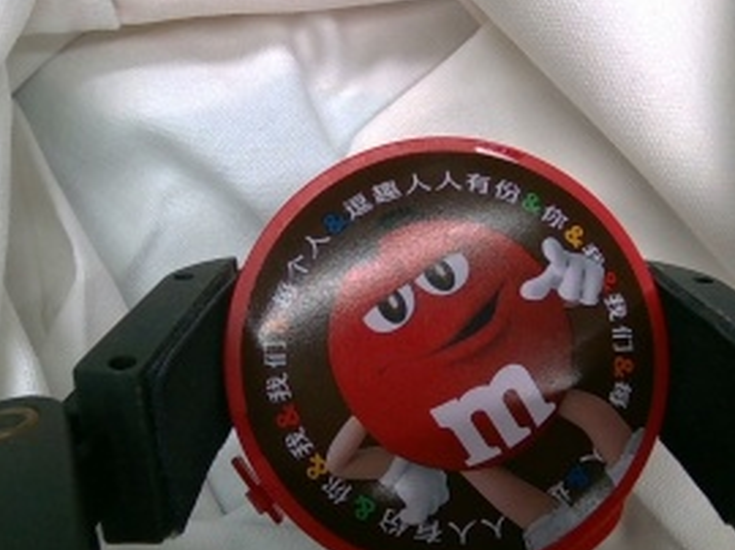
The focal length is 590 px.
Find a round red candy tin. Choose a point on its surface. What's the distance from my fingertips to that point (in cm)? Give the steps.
Where the fingertips would meet: pixel (450, 310), depth ≈ 11.2 cm
Round red candy tin: pixel (447, 333), depth ≈ 7.7 cm
Ahead = object depth − fingertip depth = 7.7 − 11.2 = -3.5 cm
Right of the fingertips ≈ -0.3 cm
Down from the fingertips ≈ 0.2 cm
Distance = √(ahead² + right² + down²) = √((-3.5)² + (-0.3)² + 0.2²) = 3.5 cm
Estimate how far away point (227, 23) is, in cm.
16.2
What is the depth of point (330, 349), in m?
0.078
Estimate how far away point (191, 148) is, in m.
0.159
